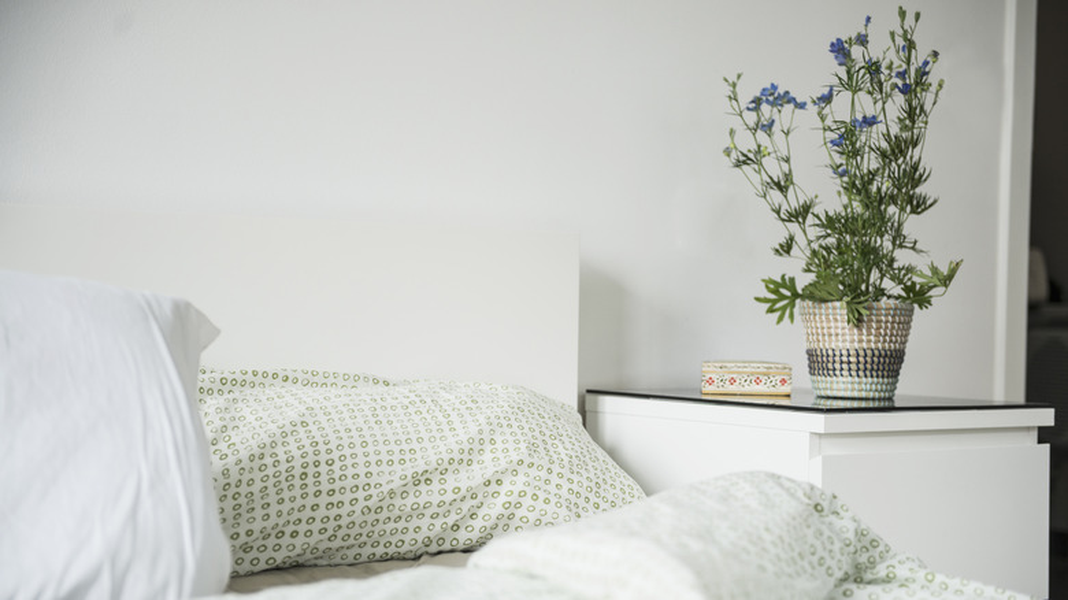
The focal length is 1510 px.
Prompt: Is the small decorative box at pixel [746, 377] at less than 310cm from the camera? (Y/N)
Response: Y

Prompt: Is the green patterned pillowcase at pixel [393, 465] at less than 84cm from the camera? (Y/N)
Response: N

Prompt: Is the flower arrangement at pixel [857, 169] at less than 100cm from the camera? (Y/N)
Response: N

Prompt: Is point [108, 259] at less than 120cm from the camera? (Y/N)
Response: N

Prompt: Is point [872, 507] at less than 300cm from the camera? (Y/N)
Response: Y

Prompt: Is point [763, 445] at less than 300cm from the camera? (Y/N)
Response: Y

